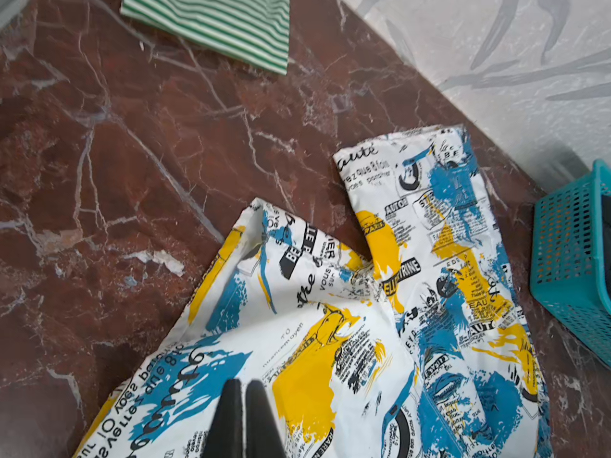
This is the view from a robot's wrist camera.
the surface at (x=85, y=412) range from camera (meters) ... 0.23
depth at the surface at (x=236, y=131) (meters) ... 0.36
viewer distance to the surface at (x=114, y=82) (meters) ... 0.29
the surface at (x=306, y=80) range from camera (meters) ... 0.44
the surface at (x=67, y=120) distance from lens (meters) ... 0.26
